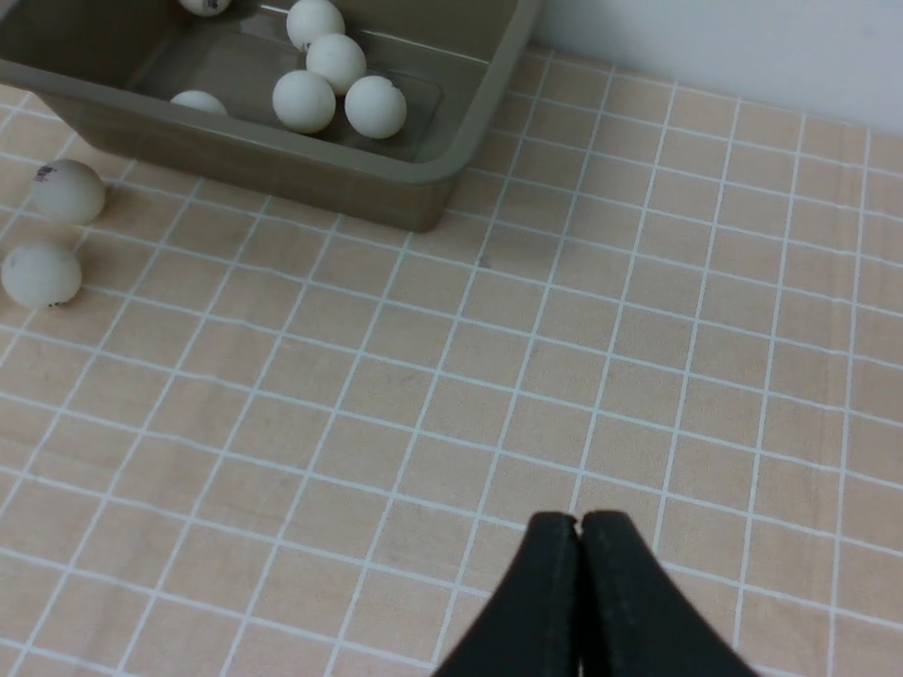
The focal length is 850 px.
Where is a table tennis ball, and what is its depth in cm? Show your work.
Location: (40, 269)
Edges: (36, 241), (45, 307)
Size in pixels = √((45 - 36)² + (307 - 241)²) = 67 px
True size ≈ 3.7 cm
Depth = focal length · true size / size in pixels = 850 · 3.7 / 67 = 46.9 cm
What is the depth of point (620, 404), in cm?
49.6
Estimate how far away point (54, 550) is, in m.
0.435
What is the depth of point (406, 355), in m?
0.504
